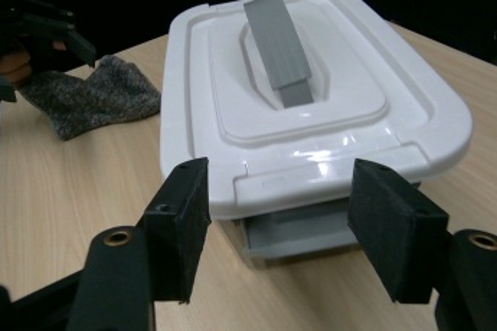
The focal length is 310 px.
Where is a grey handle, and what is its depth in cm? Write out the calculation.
Location: (278, 46)
Opposite edges: (260, 58), (300, 44)
Size in the image = sqrt((300 - 260)**2 + (58 - 44)**2) = 42 px
Actual size ~ 2.5 cm
Distance = focal length * actual size / size in the image = 310 * 2.5 / 42 = 18.5 cm
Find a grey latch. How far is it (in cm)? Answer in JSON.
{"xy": [300, 235], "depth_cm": 16.0}
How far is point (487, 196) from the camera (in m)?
0.273
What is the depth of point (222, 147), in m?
0.176
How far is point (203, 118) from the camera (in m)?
0.196
